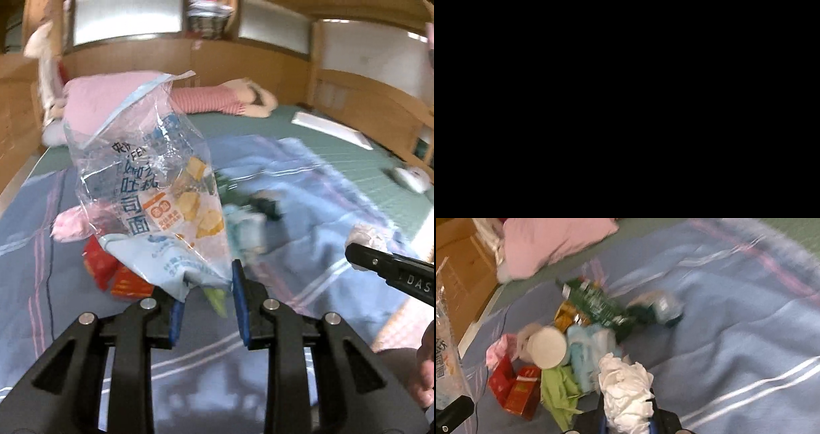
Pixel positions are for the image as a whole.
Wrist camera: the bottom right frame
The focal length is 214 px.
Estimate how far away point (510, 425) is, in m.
0.296
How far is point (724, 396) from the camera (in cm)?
21.1
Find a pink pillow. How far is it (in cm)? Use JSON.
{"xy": [556, 228], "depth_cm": 75.5}
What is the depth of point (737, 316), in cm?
27.6
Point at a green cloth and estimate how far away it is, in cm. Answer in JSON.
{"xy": [559, 390], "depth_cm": 24.9}
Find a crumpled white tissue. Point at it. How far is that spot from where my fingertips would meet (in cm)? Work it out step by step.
Where the fingertips would meet: at (630, 400), depth ≈ 12.9 cm
Crumpled white tissue: at (626, 394), depth ≈ 10.6 cm
Ahead = object depth − fingertip depth = 10.6 − 12.9 = -2.3 cm
Right of the fingertips ≈ -0.2 cm
Down from the fingertips ≈ -1.0 cm
Distance = √(ahead² + right² + down²) = √((-2.3)² + (-0.2)² + (-1.0)²) = 2.5 cm
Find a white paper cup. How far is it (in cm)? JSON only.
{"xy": [547, 347], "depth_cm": 25.6}
